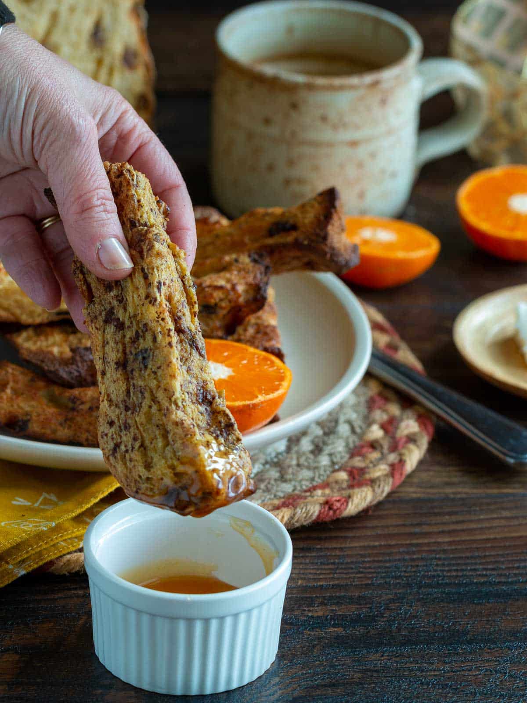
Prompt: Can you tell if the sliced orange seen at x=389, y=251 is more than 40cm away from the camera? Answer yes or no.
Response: yes

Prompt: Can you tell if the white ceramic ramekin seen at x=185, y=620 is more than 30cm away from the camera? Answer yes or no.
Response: yes

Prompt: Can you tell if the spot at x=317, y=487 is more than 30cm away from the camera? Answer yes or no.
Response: yes

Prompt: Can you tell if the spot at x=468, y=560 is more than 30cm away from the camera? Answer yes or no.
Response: yes

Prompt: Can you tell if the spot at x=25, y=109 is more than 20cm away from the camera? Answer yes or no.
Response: yes

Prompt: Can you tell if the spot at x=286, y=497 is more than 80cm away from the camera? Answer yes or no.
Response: no

